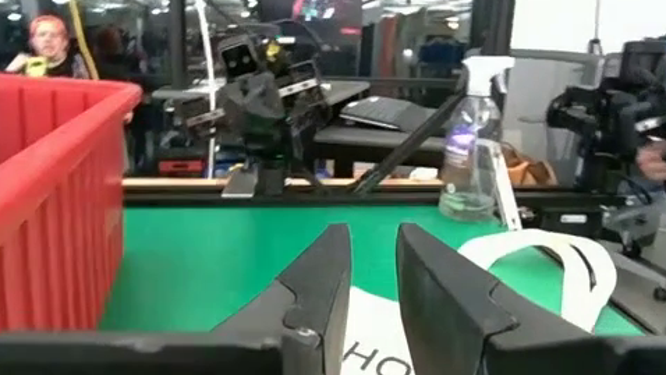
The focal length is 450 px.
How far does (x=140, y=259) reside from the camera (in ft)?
1.81

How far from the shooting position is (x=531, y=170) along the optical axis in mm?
1418

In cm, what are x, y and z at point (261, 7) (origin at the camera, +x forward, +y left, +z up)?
(100.1, 16.2, 40.6)

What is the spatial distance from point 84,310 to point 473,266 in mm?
330

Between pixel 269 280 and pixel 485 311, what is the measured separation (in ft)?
1.53

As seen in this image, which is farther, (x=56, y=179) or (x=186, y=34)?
(x=186, y=34)

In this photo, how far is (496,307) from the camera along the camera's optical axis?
6.7cm

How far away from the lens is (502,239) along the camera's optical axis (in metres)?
0.59

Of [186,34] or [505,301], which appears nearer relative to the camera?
[505,301]

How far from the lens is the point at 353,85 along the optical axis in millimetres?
1534

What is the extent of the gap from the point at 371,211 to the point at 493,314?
26.86 inches

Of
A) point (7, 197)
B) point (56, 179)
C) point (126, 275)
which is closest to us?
point (7, 197)

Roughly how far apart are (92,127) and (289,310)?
0.28m

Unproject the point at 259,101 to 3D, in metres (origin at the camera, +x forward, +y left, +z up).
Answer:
(0.549, 0.090, 0.106)

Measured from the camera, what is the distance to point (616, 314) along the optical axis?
1.519 feet

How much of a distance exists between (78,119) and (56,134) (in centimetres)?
5.7

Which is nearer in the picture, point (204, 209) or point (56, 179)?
point (56, 179)

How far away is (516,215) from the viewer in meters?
0.71

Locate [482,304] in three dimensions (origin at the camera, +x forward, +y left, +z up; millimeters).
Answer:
(68, -22, -17)

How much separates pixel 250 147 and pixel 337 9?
0.81 metres

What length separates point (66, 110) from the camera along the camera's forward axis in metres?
0.51

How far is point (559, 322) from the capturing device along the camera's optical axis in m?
0.06

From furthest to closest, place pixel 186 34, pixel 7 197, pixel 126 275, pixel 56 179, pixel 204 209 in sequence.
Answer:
pixel 186 34
pixel 204 209
pixel 126 275
pixel 56 179
pixel 7 197
